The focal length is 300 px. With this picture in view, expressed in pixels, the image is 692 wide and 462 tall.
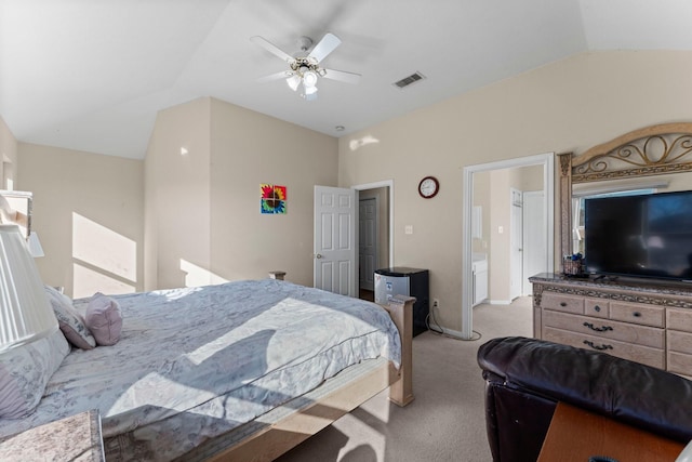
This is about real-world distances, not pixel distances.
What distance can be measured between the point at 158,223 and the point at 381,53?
11.9 ft

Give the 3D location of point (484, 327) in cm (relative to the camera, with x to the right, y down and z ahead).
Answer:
(184, 128, 394)

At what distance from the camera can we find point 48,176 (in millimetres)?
4254

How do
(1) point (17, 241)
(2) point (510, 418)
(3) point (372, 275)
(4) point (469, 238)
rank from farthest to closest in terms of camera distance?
(3) point (372, 275) → (4) point (469, 238) → (2) point (510, 418) → (1) point (17, 241)

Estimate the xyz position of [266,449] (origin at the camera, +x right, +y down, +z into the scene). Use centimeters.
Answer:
(-37, 102, 140)

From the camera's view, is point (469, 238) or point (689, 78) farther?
point (469, 238)

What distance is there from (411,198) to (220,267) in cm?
266

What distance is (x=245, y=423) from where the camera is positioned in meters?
1.33

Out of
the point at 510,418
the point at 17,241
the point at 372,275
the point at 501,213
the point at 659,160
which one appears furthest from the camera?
the point at 372,275

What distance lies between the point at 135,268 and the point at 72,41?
3.94m

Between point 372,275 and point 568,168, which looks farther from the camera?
point 372,275

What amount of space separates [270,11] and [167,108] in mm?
2597

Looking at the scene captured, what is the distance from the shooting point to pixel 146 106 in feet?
12.9

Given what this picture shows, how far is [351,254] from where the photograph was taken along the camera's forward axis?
4945mm

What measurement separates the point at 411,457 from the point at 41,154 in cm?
580

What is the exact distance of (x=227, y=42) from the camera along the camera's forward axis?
2631 mm

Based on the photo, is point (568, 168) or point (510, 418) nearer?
point (510, 418)

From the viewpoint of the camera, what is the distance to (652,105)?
245 cm

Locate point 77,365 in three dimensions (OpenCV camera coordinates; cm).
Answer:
(-114, 57, 127)

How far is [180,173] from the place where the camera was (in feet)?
12.9

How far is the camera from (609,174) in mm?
2584

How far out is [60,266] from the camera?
4379mm

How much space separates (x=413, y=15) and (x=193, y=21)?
1723 millimetres
